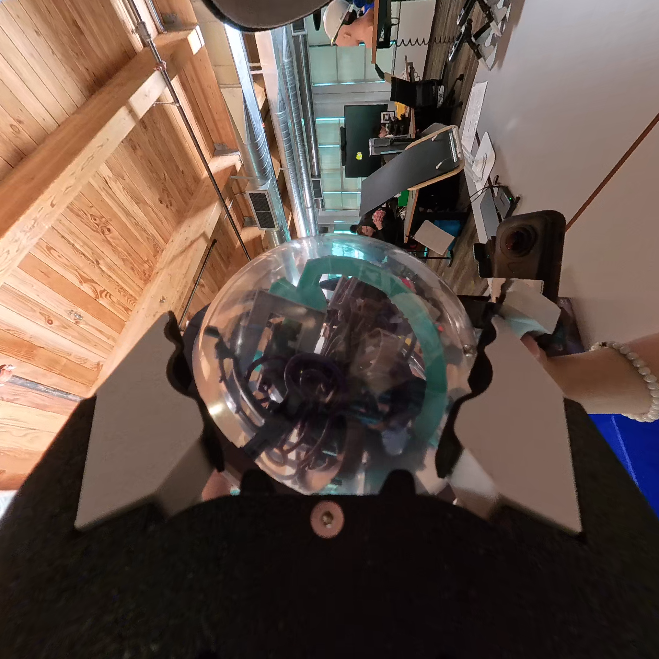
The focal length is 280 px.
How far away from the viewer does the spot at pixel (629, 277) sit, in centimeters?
50.6
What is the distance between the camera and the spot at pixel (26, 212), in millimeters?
1532
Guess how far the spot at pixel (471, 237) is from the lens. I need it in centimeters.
321.8
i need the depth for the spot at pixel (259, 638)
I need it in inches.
1.5
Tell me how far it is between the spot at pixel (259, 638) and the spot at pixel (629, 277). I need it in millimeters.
742
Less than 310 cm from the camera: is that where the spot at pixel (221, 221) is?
No
